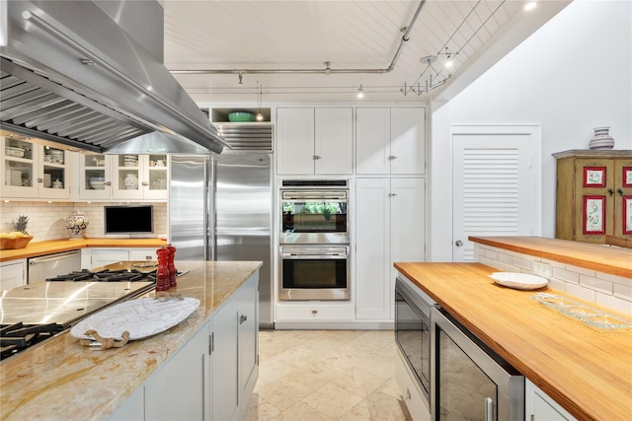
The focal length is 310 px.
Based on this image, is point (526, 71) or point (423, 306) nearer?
point (423, 306)

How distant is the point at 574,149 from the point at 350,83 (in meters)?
2.72

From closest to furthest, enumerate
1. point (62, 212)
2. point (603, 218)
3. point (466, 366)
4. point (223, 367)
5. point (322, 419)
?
1. point (466, 366)
2. point (223, 367)
3. point (322, 419)
4. point (603, 218)
5. point (62, 212)

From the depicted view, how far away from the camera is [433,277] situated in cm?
191

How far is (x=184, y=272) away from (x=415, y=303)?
1.47m

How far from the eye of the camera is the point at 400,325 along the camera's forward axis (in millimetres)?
2182

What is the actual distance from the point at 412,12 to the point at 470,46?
2.24ft

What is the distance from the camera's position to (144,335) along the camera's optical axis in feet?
3.30

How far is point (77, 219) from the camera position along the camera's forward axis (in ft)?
13.2

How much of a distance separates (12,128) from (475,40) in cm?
273

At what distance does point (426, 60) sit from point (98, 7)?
2295 mm

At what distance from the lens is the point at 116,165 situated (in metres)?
3.99

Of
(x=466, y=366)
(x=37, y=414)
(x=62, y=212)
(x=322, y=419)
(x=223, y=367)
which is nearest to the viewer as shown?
(x=37, y=414)

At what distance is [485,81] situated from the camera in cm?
363

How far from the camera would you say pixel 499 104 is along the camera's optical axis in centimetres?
363

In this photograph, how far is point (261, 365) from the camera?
278 cm

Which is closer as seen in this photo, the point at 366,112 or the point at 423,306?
the point at 423,306

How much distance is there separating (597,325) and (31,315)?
7.04ft

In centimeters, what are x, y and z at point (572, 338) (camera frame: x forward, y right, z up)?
(104, 85, -42)

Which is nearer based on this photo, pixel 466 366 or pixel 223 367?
pixel 466 366

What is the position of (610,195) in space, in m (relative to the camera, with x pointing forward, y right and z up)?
(3.36, 3.14, 0.16)

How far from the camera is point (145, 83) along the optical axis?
1.20m

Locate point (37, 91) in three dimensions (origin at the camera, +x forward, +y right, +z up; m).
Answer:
(1.12, -0.99, 0.43)
